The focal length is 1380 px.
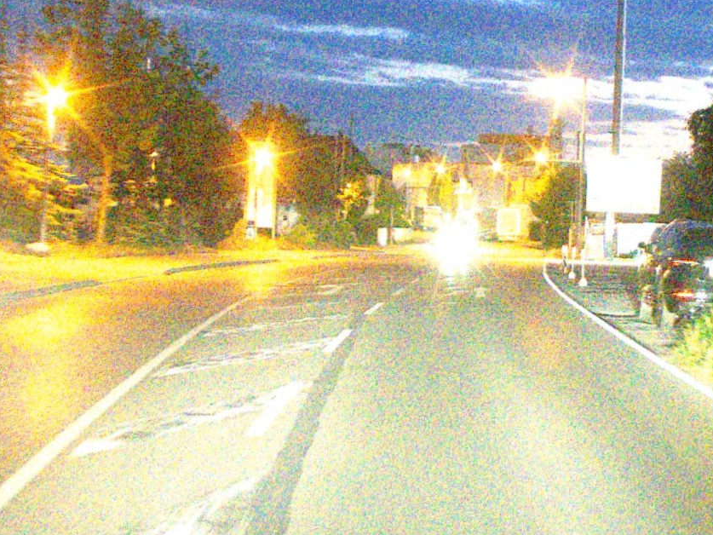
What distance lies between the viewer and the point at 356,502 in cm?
755

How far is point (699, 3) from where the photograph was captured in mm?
14141

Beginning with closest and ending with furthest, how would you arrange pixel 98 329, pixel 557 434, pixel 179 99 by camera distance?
pixel 557 434, pixel 98 329, pixel 179 99

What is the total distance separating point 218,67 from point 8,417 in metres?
39.0

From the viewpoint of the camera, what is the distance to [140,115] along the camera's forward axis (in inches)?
1673

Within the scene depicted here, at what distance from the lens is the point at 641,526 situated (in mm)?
6868

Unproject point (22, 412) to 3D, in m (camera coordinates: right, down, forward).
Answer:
(-2.48, 1.03, 10.49)

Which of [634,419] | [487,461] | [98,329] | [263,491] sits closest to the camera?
[263,491]

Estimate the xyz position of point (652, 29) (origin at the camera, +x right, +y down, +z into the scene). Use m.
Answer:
(3.13, -2.40, 14.30)

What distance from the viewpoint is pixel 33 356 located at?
48.2 feet

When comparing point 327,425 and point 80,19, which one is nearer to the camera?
point 327,425

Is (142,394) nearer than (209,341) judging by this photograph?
Yes

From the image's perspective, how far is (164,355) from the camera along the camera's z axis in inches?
597

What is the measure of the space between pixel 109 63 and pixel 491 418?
33.5 meters

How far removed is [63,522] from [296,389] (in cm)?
547

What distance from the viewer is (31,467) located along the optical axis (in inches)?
328

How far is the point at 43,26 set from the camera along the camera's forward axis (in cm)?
4074

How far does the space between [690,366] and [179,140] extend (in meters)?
36.0

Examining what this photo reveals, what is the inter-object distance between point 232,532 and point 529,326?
1387 centimetres

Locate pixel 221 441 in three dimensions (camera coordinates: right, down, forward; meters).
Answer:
(-0.90, 1.11, 9.36)

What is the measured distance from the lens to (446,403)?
1159cm

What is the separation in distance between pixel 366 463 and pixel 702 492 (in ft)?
6.87
